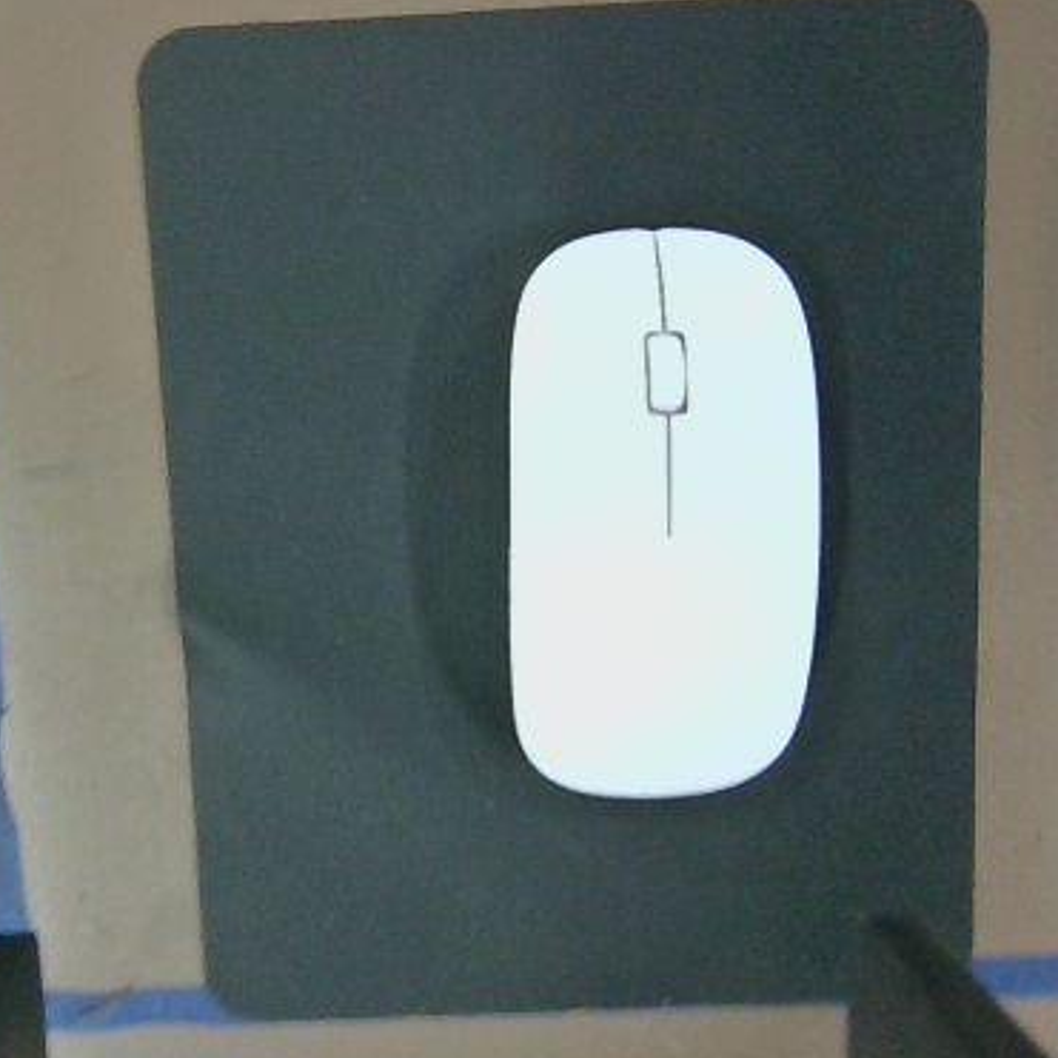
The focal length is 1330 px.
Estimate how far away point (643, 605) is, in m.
0.25
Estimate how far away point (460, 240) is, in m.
0.26
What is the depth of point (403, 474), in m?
0.27
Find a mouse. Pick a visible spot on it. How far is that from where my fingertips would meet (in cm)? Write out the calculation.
Where the fingertips would meet: pixel (437, 953), depth: about 16.0 cm
Mouse: pixel (665, 417), depth: about 24.5 cm
Ahead = object depth - fingertip depth = 24.5 - 16.0 = 8.5 cm
Right of the fingertips: about 4.9 cm
Down from the fingertips: about -6.8 cm
Distance = sqrt(ahead^2 + right^2 + down^2) = sqrt(8.5^2 + 4.9^2 + (-6.8)^2) = 11.9 cm
